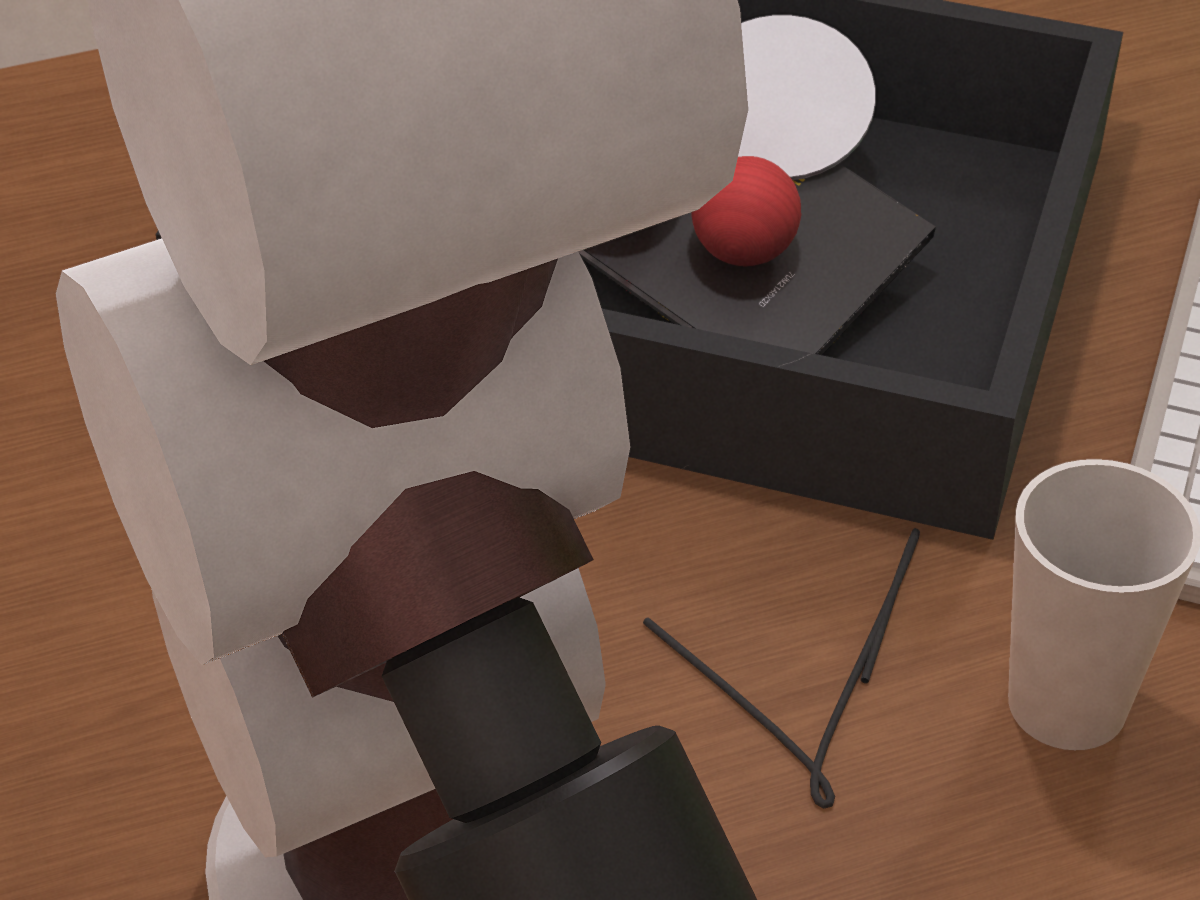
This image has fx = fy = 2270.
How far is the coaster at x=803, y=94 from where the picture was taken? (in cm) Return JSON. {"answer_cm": 113.4}
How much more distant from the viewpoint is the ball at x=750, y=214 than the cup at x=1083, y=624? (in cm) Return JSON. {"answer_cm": 19.3}
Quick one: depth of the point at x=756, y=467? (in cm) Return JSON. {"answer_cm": 102.6}
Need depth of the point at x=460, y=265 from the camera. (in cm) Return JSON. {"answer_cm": 51.0}
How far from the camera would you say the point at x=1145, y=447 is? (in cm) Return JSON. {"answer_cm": 103.2}
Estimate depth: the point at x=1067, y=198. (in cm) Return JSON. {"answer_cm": 106.3}
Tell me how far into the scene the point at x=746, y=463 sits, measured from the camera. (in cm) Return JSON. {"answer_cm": 102.7}
